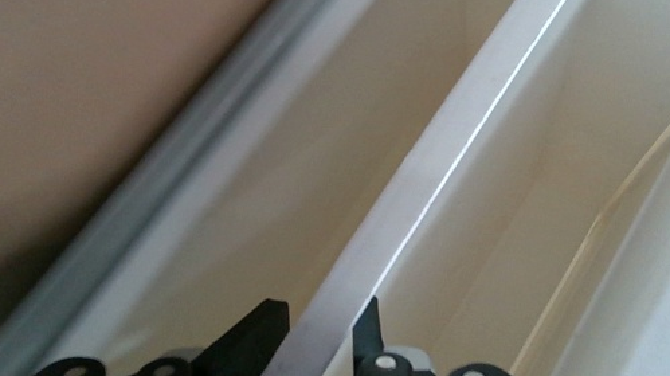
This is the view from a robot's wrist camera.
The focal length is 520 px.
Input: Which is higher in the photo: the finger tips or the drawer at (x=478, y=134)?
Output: The drawer at (x=478, y=134)
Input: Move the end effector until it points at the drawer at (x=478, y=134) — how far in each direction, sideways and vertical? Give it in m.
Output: Right by 0.047 m, up by 0.061 m
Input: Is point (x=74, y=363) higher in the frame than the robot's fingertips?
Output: No
